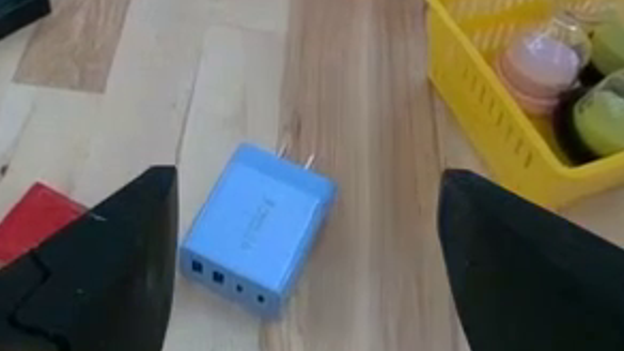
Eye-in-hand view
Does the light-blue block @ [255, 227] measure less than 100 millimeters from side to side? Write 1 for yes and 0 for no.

1

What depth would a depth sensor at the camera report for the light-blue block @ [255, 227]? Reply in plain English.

From the lens, the light-blue block @ [255, 227] is about 270 millimeters away.

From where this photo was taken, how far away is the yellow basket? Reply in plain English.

Along the camera's viewing axis, the yellow basket is 346 millimeters out.

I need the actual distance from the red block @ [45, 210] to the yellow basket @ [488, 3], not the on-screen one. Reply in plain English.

From the red block @ [45, 210] to the yellow basket @ [488, 3] it is 232 millimeters.

